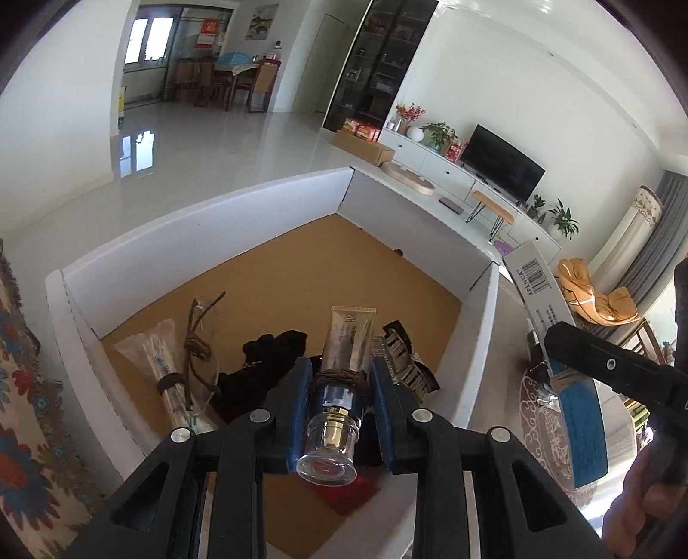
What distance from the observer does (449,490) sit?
0.161 ft

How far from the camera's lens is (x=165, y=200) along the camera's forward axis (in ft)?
4.111

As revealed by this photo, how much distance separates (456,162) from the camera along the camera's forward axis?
238.1 cm

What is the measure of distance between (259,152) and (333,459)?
2463 mm

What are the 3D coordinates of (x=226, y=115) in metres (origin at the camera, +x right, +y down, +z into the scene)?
(-1.490, -2.477, 2.728)

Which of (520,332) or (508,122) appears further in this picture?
(508,122)

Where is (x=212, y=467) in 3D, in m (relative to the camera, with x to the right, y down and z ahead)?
(-0.038, 0.051, 0.063)

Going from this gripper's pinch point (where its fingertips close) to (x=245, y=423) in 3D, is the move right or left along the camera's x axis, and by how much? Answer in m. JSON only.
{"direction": "left", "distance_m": 0.029}

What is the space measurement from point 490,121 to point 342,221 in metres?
2.825

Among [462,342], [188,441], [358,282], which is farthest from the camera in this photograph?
[358,282]

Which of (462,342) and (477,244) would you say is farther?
(477,244)

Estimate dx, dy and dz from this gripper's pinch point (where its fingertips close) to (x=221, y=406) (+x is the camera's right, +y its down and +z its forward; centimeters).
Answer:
(-9.5, 5.5, 6.3)

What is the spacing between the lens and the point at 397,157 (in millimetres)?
2640

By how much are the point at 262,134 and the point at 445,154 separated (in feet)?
6.511

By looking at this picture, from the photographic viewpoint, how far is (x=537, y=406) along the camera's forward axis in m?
0.325

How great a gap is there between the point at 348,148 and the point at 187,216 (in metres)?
2.837

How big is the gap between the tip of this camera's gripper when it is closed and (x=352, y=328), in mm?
22

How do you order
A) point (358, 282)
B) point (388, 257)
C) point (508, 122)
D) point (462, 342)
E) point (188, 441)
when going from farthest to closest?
point (508, 122), point (388, 257), point (358, 282), point (462, 342), point (188, 441)

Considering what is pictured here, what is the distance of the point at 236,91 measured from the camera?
2898 mm

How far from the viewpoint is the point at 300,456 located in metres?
0.073

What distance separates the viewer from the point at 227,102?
2801 millimetres

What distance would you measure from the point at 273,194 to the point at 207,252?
0.358ft

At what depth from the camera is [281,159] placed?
2043 mm

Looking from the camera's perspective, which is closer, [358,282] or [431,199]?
[358,282]

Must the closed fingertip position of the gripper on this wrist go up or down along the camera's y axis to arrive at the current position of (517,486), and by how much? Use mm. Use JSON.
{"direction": "down", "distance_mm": 18}

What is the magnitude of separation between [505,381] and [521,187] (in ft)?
9.127

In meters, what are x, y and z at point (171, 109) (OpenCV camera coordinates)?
(-2.403, -2.747, 2.548)
